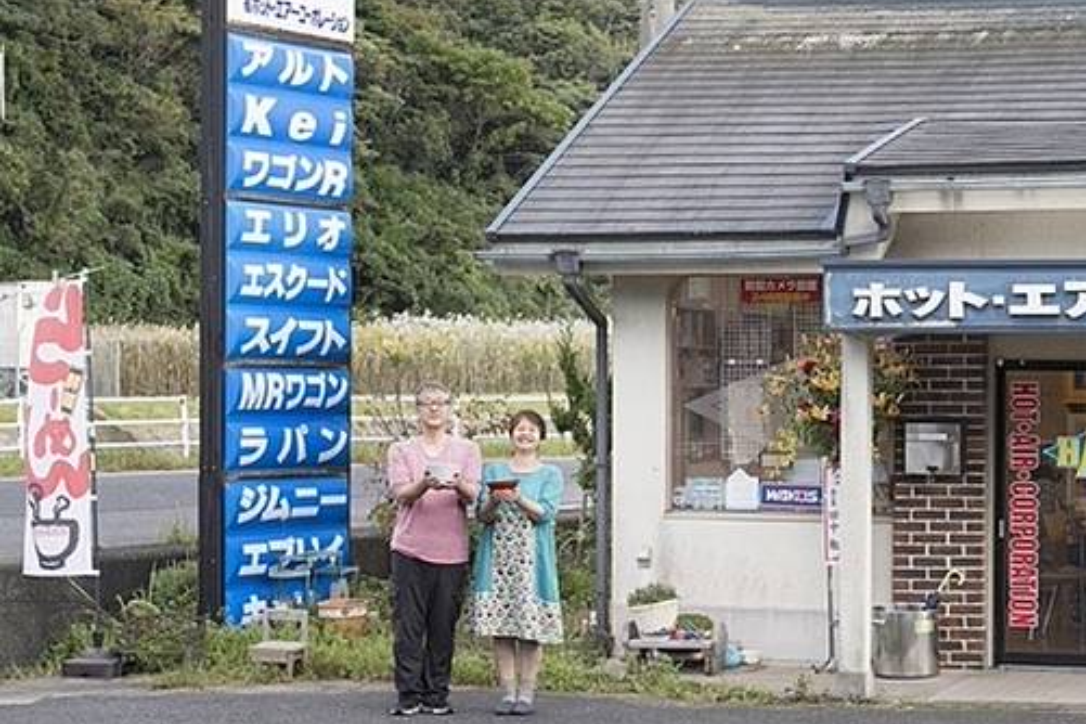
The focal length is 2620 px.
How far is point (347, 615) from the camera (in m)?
16.969
